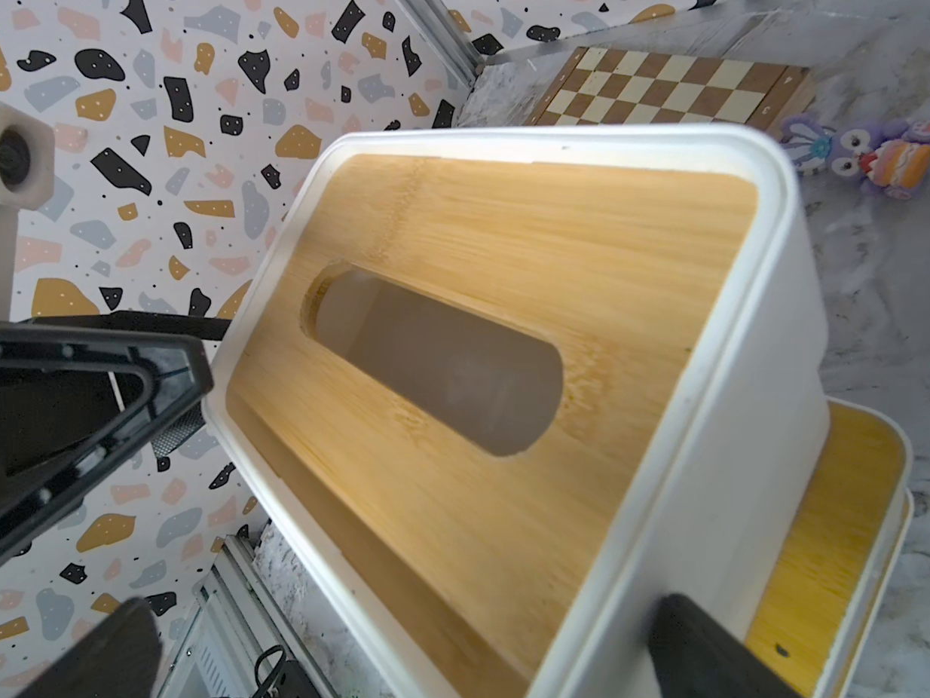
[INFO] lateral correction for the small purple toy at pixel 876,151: Right
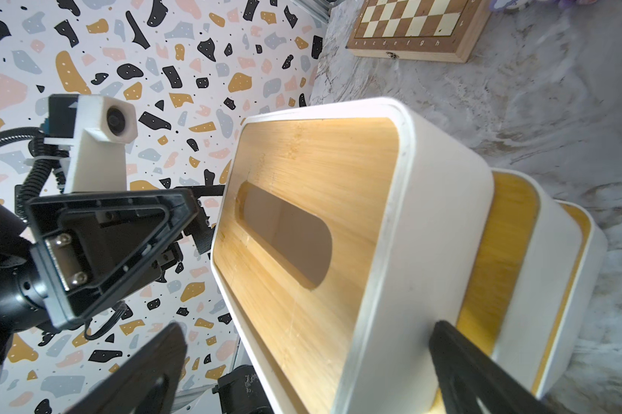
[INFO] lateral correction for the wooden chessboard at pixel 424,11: Right
